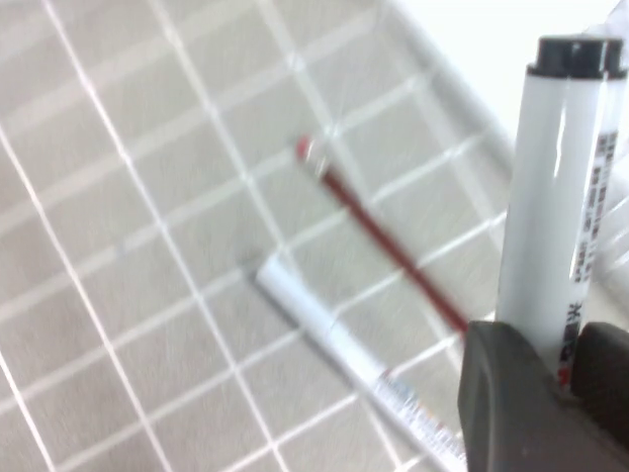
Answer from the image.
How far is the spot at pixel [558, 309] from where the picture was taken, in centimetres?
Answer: Close to 11.5 cm.
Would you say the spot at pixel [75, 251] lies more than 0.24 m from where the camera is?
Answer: yep
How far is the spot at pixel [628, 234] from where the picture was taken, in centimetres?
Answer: 31.5 cm from the camera.
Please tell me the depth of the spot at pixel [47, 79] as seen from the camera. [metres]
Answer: 0.326 m, roughly.
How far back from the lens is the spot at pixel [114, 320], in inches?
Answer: The spot at pixel [114, 320] sits about 12.1 in away.
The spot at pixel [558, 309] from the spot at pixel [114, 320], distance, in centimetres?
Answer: About 24.3 cm apart.
